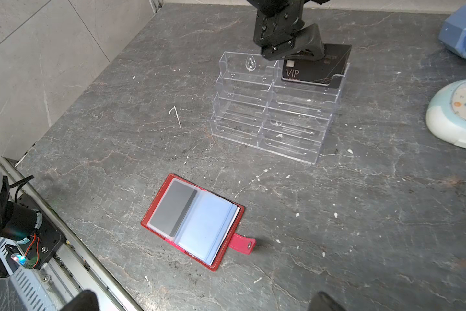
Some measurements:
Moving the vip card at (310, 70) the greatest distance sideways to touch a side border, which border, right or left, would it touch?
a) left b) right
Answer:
a)
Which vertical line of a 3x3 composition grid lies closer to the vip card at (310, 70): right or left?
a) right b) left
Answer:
a)
